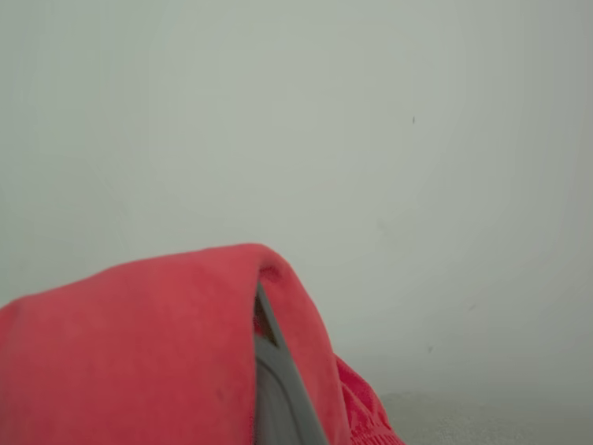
Query: i need the depth for point 361,9
Result: ~53.3 cm.
Query: How far does the camera sit from point 183,20?
Result: ~54.5 cm.
Query: camera to point 388,84 distance pls
Result: ~55.8 cm.
Query: What's the camera's distance to point 540,111?
Result: ~55.7 cm.
Query: how far is point 388,84 from point 540,111 in real life
Result: ~19.7 cm.
Query: Depth of point 398,408 from the viewer?
Result: ~40.9 cm.
Query: What distance is there between point 361,9 and point 510,80?
Result: ~21.1 cm.
Query: Guess how far point 14,34 is from the lens.
Result: ~56.0 cm.
